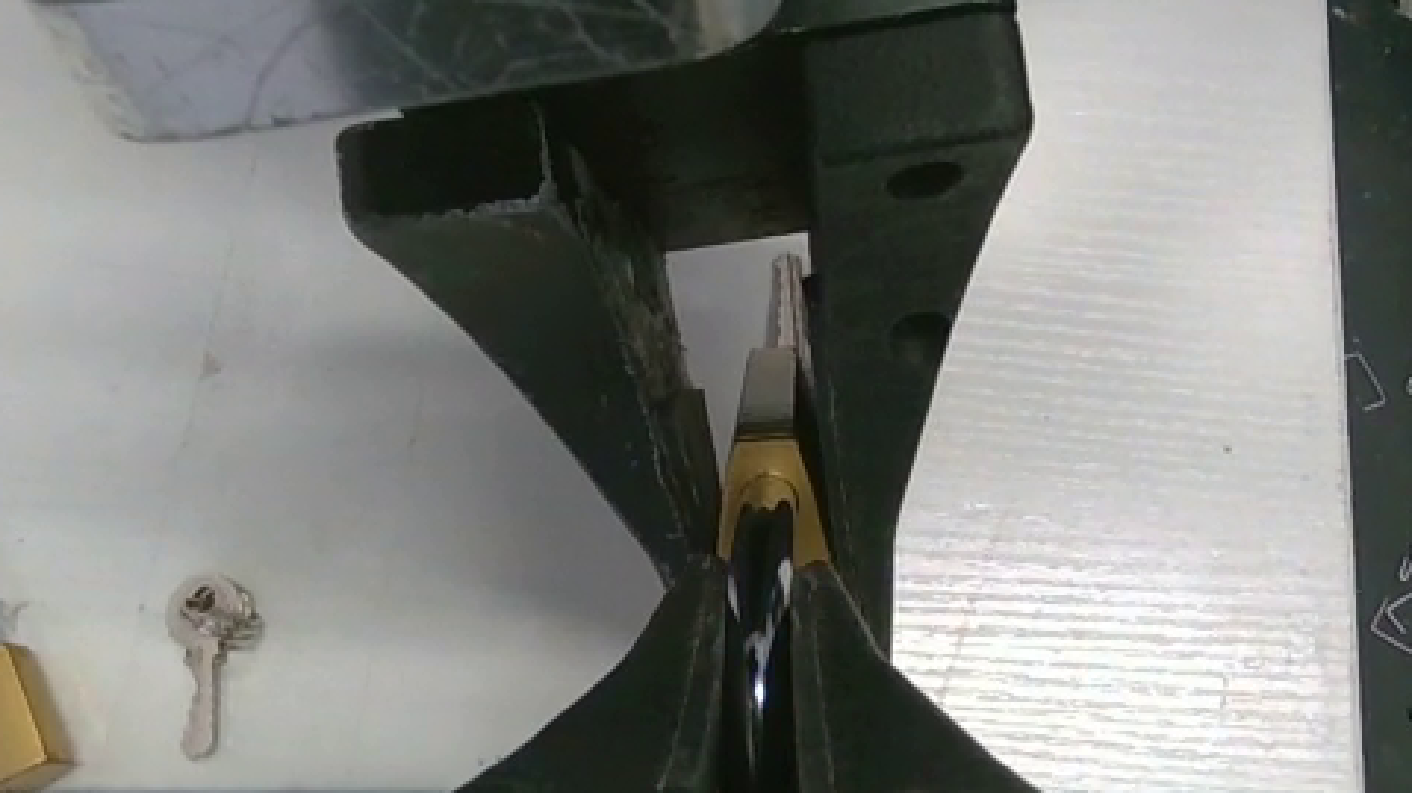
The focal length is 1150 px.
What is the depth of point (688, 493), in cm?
16.4
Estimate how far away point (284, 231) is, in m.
0.248
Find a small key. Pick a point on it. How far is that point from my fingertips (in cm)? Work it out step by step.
Where the fingertips would meet: pixel (758, 583), depth ≈ 14.9 cm
Small key: pixel (213, 617), depth ≈ 22.1 cm
Ahead = object depth - fingertip depth = 22.1 - 14.9 = 7.2 cm
Right of the fingertips ≈ -10.8 cm
Down from the fingertips ≈ 1.6 cm
Total distance = √(ahead² + right² + down²) = √(7.2² + (-10.8)² + 1.6²) = 13.1 cm
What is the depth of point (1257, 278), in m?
0.243
